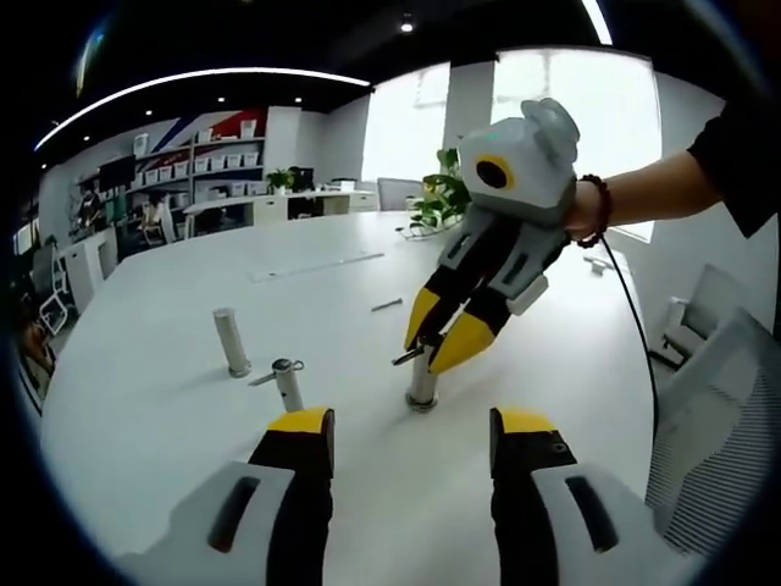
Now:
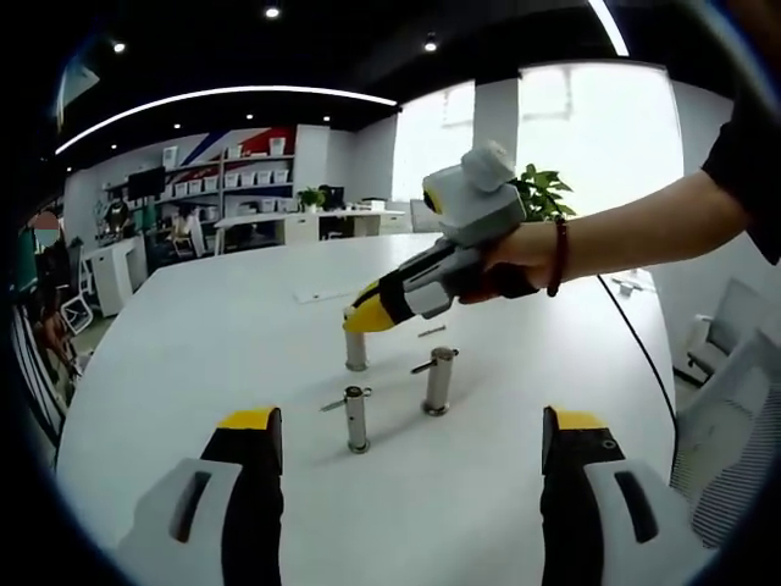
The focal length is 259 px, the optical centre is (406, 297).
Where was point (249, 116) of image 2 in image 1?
[221, 99]
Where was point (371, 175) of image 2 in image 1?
[342, 156]
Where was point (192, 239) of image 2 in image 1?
[162, 227]
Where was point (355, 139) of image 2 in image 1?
[326, 121]
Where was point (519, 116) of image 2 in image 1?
[493, 98]
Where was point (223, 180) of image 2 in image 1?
[193, 165]
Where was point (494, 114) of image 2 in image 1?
[469, 95]
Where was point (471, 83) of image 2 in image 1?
[447, 65]
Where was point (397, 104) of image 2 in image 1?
[370, 85]
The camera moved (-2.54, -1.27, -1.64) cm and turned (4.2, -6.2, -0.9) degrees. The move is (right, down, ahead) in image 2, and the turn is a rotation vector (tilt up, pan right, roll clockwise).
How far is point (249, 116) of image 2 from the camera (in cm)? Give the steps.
Match in image 1: (221, 99)
Lens distortion: too large to triangulate
Estimated depth ≈ 355.5 cm
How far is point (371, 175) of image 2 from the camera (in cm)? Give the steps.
Match in image 1: (342, 156)
Lens distortion: too large to triangulate
Estimated depth ≈ 473.2 cm
